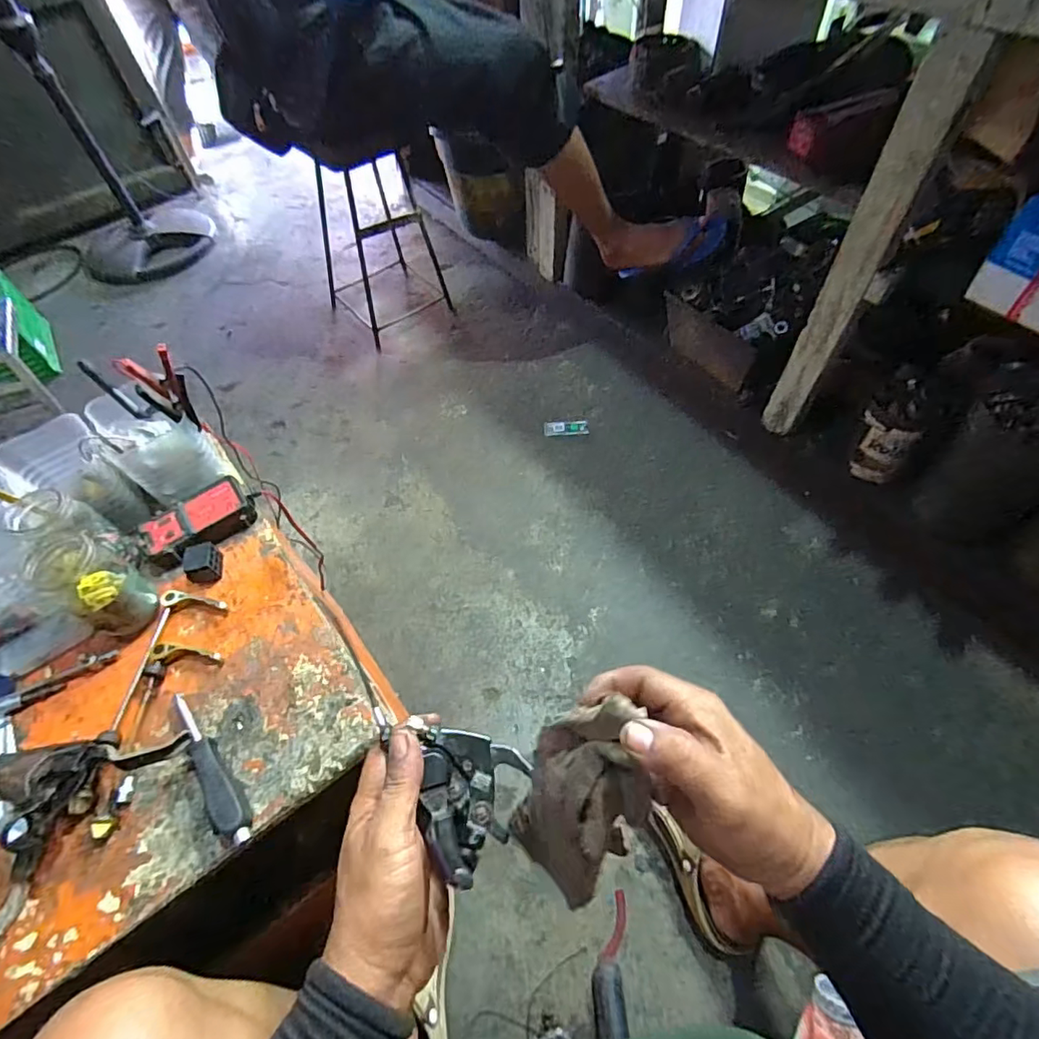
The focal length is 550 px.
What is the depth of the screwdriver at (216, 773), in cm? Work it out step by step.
Edge pixels: (183, 696), (233, 844)
Physical size across the line of sight: about 12.9 cm
Apparent size = sqrt((233 - 183)^2 + (844 - 696)^2) = 156 px
Depth = focal length * physical size / apparent size = 550 * 12.9 / 156 = 45.5 cm
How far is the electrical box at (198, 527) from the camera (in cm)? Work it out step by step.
Edge pixels: (145, 552), (251, 495)
Physical size across the line of sight: about 12.9 cm
Apparent size = sqrt((251 - 145)^2 + (552 - 495)^2) = 120 px
Depth = focal length * physical size / apparent size = 550 * 12.9 / 120 = 59.1 cm
